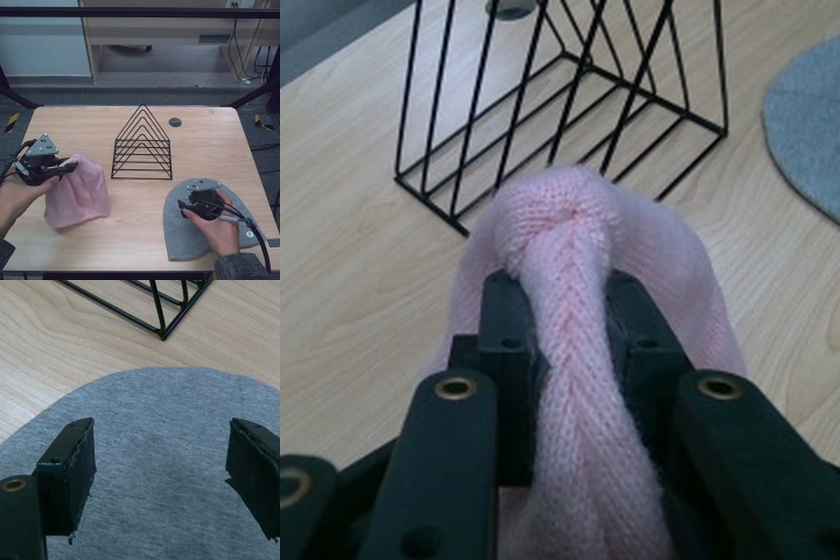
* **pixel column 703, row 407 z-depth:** 7.0 cm
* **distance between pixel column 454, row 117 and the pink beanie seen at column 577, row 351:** 35.8 cm
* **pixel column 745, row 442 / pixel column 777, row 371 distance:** 24.7 cm
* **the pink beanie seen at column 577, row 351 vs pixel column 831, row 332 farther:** pixel column 831, row 332
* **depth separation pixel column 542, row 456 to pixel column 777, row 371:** 21.0 cm
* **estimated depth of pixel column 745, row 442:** 6.3 cm
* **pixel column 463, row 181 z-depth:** 36.4 cm
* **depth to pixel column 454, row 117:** 40.0 cm
